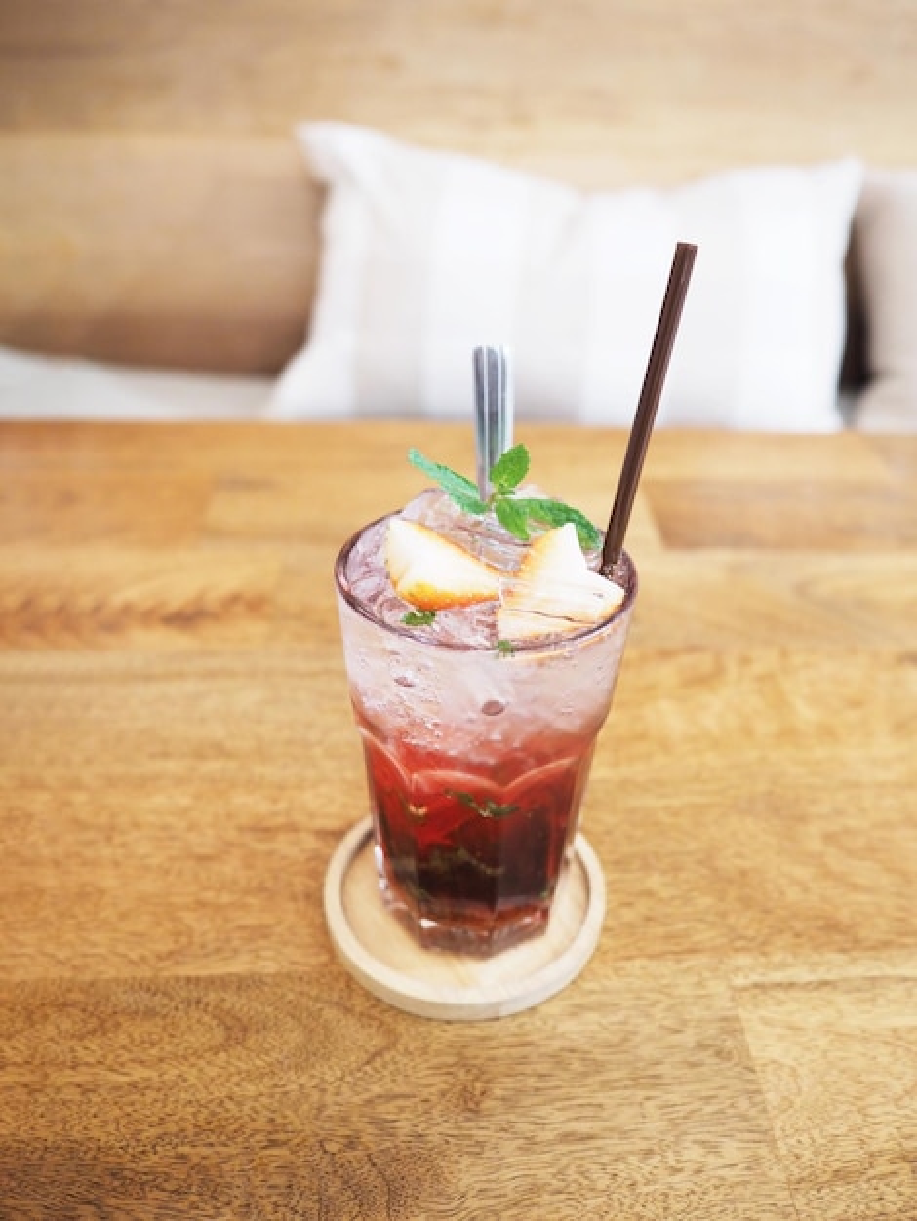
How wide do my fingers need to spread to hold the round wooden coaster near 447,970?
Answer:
8.8cm.
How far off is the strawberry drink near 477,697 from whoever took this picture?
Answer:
48.8cm.
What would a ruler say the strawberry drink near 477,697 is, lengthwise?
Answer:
15.8cm.
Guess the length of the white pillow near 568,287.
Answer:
37.6cm.
